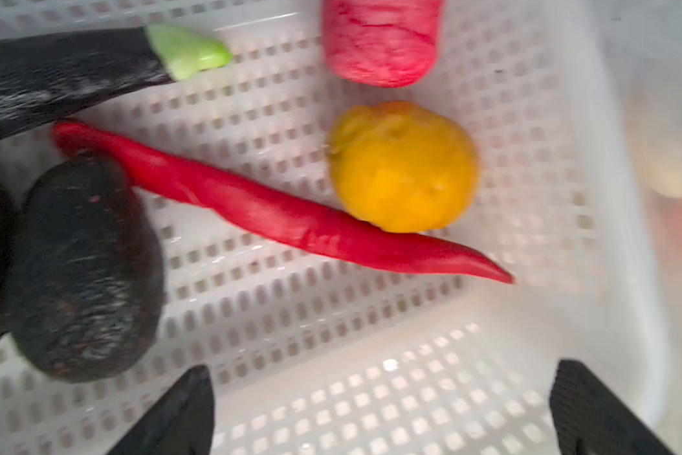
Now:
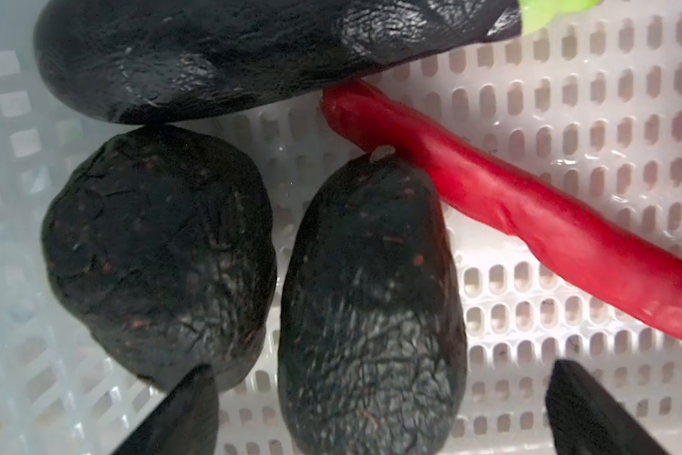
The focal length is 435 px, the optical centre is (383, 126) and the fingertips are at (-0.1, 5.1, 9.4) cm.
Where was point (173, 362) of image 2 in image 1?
out of view
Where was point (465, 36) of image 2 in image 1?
[133, 82]
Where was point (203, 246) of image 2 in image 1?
out of view
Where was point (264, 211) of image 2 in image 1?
[7, 210]
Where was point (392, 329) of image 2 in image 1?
[80, 241]
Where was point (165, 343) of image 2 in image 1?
out of view
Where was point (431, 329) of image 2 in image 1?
[111, 241]
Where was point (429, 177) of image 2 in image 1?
[125, 168]
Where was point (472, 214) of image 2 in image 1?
[167, 194]
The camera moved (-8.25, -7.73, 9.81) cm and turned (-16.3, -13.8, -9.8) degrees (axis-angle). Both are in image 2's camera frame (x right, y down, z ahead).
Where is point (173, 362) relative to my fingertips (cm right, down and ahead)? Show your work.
Match in image 1: out of view, so can't triangulate
Depth ≈ 11.8 cm
Right of the camera ≈ -5.7 cm
Down from the camera ≈ 5.9 cm
From the fingertips = (right, down, depth) - fingertips = (-5.7, 5.9, 11.8) - (-0.1, 5.1, 9.4) = (-5.6, 0.8, 2.4) cm
Between the fingers? no
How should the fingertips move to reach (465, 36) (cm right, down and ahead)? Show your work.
Match in image 1: (133, 82)
Lens distortion: small
With the camera's turn undone = (133, 82) rotated by (16.3, 13.8, 9.8) degrees = (265, -73)
Parallax in x = 265 - 465 = -200 px
Pixels from centre = 265 - 383 = -118 px
Depth = (focal length * move right - pixels from centre * move ahead) / parallax = (435 * (-8.25) - (-118) * 9.81) / (-200) = (-3588.75 - (-1157.58)) / (-200) = -2431.17 / (-200) = 12.2 cm
Right of the camera = (x - centre x) * depth / focal length = (465 - 383) * 12.2 / 435 = 2.3 cm
Down from the camera = (y - centre y) * depth / focal length = (36 - 126) * 12.2 / 435 = -2.5 cm
From the fingertips = (right, down, depth) - fingertips = (2.3, -2.5, 12.2) - (-0.1, 5.1, 9.4) = (2.4, -7.6, 2.8) cm
Between the fingers? no
